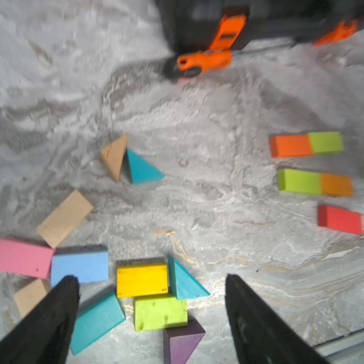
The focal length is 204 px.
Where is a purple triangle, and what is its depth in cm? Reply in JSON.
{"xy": [181, 343], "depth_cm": 21.6}
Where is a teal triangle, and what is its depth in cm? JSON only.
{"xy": [184, 282], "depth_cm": 22.8}
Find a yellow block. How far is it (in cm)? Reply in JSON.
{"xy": [141, 280], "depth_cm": 23.4}
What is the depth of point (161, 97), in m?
0.300
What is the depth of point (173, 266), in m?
0.235
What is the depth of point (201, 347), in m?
0.245
